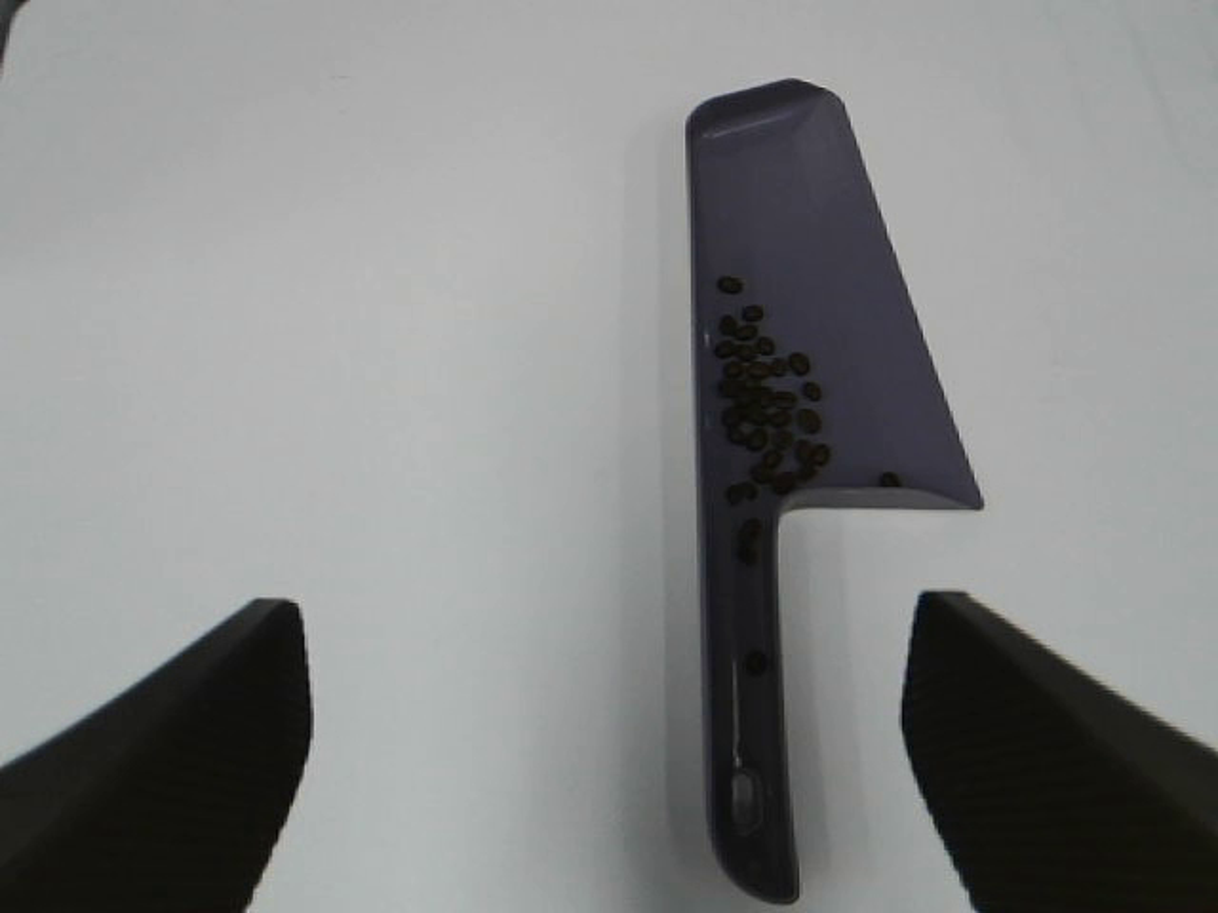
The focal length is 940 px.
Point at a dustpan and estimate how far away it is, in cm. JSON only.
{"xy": [809, 248], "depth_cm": 45.9}
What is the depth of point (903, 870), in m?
0.35
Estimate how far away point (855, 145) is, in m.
0.48
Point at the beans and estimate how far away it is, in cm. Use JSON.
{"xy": [773, 402], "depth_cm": 42.2}
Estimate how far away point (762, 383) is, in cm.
42.8
